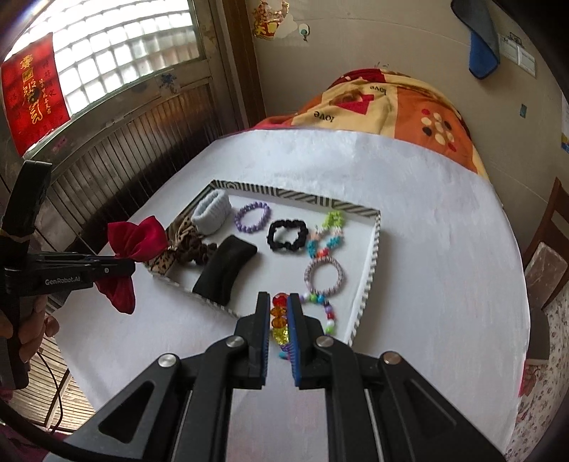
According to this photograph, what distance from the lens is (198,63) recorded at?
1.633ft

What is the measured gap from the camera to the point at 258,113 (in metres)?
0.81

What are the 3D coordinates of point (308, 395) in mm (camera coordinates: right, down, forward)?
(37, 169, 197)

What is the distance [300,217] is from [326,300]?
0.16m

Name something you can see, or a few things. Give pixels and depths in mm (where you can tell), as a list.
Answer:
- bow (133, 242): 201 mm
- tray (372, 256): 279 mm
- black clip (225, 269): 287 mm
- rainbow bead bracelet (279, 316)

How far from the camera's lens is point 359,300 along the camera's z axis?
25.4 centimetres

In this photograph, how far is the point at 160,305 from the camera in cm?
29.1

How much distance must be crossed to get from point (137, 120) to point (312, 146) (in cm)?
47.7

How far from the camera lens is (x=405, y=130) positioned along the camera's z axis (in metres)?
0.39

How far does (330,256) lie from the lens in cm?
31.0

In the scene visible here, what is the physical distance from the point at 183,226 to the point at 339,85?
24.03 inches

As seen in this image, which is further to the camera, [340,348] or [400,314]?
[400,314]

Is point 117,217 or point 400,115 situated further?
point 117,217

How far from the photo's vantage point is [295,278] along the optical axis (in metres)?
0.29

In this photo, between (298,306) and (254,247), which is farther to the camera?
(254,247)

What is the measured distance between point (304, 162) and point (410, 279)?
0.31 metres

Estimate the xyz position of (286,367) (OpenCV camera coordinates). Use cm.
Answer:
(1.3, 14.3, 22.1)

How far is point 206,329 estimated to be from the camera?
0.26 m
